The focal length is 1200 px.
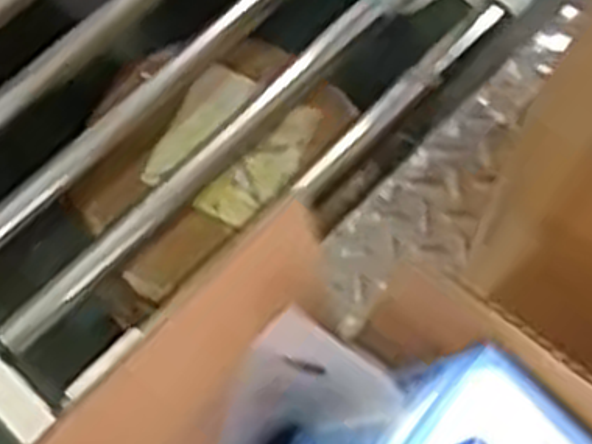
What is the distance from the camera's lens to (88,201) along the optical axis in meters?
1.111

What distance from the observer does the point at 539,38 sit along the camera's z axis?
1.056 meters

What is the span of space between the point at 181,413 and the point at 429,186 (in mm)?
490

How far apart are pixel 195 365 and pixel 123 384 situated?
0.035m

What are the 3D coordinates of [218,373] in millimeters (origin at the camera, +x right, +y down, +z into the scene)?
(-33, 65, 520)

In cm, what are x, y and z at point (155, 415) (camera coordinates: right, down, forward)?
(-6.0, 8.2, 51.0)

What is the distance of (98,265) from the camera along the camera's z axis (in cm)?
95.5

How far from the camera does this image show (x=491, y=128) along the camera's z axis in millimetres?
1003

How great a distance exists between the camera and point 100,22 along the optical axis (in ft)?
3.281

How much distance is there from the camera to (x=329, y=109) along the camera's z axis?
120.2 cm

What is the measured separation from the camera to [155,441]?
52.3 cm

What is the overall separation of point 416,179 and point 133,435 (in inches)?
20.02

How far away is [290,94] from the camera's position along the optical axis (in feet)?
3.418

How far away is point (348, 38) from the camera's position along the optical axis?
3.431 feet

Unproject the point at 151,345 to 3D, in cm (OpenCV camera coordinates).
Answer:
(-5.8, 4.9, 48.3)
